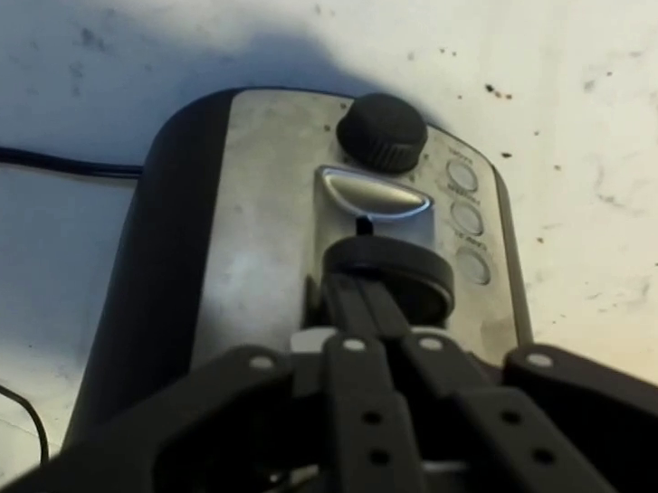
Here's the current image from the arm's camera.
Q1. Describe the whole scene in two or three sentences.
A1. A black gripper reaches toward the silver control panel of what looks like a toaster, which has a dark dial, a lever and a column of three round buttons. The appliance has black sides and sits on a pale, worn surface scattered with small dark crumbs or specks. Dark cables run in from the left.

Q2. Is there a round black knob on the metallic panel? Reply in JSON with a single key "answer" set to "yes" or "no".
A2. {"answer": "yes"}

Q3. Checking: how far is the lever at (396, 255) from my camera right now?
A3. 18.2 centimetres.

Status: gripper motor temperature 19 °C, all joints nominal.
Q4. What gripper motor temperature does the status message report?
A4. 19 °C

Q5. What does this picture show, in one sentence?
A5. A black robotic gripper is positioned over the silver front of a toaster-like appliance on a pale, speckled surface.

